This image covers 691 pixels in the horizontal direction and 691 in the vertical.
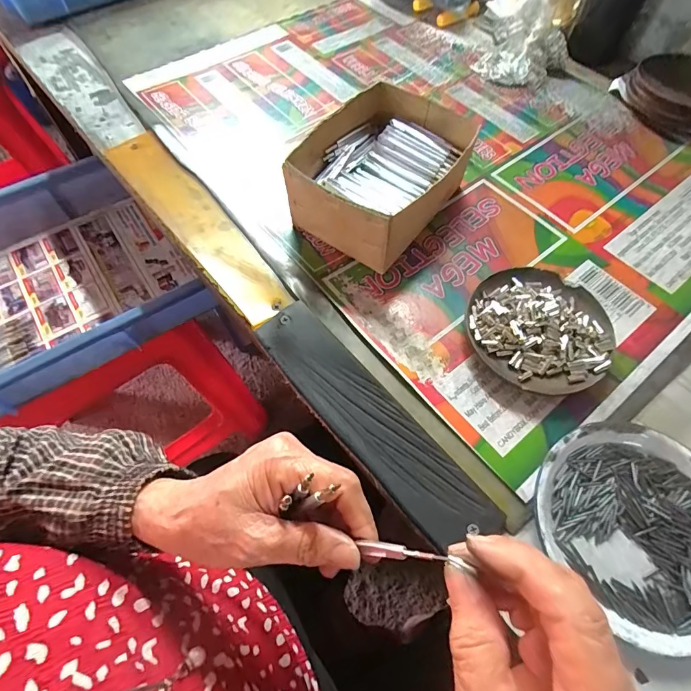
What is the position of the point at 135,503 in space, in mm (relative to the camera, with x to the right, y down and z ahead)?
(-120, 91, 236)

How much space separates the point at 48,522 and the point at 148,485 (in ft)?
0.209

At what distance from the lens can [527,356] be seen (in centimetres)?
32.3

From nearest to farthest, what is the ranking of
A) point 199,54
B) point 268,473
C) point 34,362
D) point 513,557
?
point 513,557 → point 268,473 → point 34,362 → point 199,54

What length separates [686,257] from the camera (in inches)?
15.19

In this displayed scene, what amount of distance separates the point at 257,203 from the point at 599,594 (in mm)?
567

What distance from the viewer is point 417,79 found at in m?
0.518

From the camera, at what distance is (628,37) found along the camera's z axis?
52.0 cm

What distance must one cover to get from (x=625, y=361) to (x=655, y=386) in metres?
0.028

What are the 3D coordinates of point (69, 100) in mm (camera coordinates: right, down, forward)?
(-335, -297, 497)

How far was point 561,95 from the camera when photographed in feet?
1.633

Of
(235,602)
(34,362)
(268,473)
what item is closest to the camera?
(268,473)

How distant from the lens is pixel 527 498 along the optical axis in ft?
0.936

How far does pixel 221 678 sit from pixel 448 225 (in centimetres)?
39.5

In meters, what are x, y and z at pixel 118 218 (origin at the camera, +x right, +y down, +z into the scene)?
(-0.343, -0.193, 0.622)

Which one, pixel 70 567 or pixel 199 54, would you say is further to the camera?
pixel 199 54

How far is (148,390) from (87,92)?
2.260ft

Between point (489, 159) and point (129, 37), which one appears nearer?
point (489, 159)

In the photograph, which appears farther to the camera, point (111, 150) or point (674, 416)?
point (111, 150)

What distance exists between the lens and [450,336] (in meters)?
0.346

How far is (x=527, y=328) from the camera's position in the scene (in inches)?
12.78

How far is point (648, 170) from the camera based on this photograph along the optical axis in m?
0.445

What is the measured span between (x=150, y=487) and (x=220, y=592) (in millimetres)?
137
